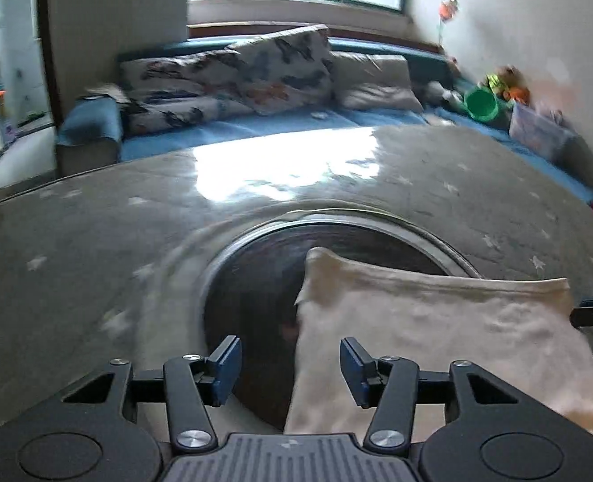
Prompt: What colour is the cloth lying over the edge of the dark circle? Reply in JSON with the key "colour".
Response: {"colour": "beige"}

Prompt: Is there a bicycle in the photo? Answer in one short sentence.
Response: No, there is no bicycle in the photo.

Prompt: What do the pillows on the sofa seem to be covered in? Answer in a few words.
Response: Fabric, some of it patterned

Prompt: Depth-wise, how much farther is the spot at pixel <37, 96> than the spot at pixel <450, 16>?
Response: The additional distance from the camera to the spot at pixel <37, 96>, beyond the spot at pixel <450, 16>, is 84.8 cm.

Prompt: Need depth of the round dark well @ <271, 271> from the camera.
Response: The round dark well @ <271, 271> has a depth from the camera of 27.9 cm.

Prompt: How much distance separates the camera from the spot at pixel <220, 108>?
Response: The spot at pixel <220, 108> sits 144.8 cm from the camera.

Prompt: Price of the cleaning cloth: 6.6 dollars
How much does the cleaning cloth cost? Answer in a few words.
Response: 6.6 dollars

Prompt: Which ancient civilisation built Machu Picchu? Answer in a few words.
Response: The Inca

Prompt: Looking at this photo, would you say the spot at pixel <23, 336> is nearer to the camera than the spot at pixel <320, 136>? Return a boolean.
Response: True

